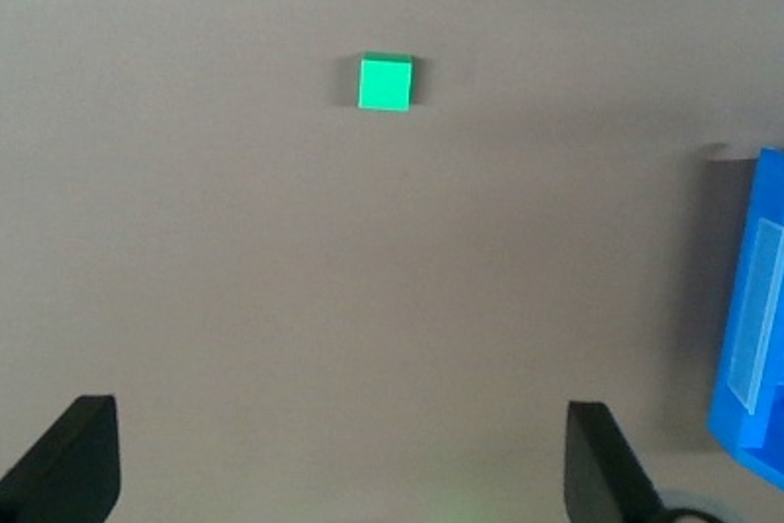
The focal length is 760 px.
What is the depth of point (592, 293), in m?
0.613
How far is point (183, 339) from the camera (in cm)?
63.2
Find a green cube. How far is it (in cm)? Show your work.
Pixel: (382, 73)
Edge pixels: (383, 108), (387, 55)
Span in the image = sqrt((387 - 383)**2 + (108 - 55)**2) = 53 px
Real span ~ 3.8 cm
Depth = focal length * real span / span in the image = 760 * 3.8 / 53 = 54.5 cm
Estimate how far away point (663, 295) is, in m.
0.613
